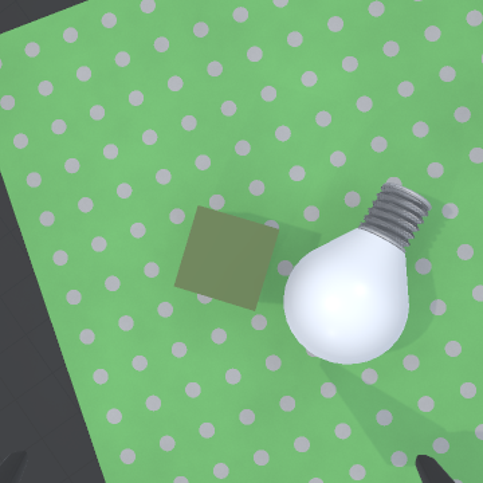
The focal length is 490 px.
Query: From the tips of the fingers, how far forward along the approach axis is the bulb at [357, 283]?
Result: Close to 9.7 cm.
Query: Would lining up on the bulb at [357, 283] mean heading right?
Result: yes
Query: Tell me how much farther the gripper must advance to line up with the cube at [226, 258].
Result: 11.9 cm from the fingertips.
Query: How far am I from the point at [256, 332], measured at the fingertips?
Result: My estimate: 15.0 cm.
